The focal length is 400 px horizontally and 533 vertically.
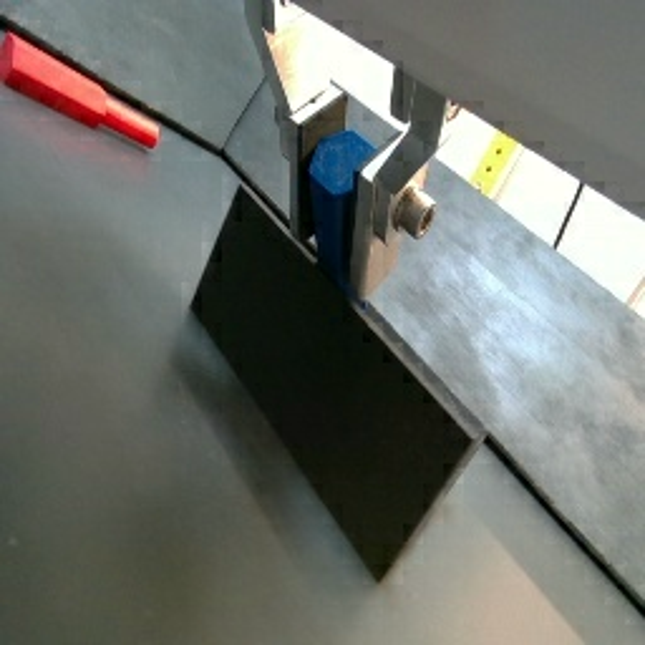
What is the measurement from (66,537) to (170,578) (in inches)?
0.88

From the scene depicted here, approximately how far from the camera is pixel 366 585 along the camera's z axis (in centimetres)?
12.5

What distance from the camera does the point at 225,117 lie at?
500 millimetres

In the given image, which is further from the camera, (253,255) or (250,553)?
(253,255)

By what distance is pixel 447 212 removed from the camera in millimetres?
445

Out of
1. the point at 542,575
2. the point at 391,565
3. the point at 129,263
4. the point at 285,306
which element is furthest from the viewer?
the point at 542,575

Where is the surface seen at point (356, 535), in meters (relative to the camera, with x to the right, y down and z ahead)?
(0.014, 0.054, 0.134)

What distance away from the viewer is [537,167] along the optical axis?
51.2 cm

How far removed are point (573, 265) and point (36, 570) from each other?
47.5cm

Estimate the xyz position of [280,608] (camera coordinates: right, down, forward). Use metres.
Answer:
(-0.009, 0.054, 0.100)

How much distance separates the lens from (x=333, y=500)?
139 mm

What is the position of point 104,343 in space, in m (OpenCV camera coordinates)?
(-0.069, 0.005, 0.128)

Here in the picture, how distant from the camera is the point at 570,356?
360 mm

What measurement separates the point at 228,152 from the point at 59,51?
20.0 cm

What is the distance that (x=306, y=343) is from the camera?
14.8 cm

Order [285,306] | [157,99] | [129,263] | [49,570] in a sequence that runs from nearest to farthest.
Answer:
[49,570] < [285,306] < [129,263] < [157,99]

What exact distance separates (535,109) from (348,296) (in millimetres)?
86

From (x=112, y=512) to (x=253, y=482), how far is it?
4.5 cm

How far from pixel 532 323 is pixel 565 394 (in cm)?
5.8

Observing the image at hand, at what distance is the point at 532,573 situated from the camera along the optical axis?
0.21m

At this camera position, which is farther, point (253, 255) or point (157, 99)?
point (157, 99)

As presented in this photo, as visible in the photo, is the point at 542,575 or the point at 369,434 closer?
the point at 369,434

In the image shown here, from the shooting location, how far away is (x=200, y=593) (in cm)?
9.0
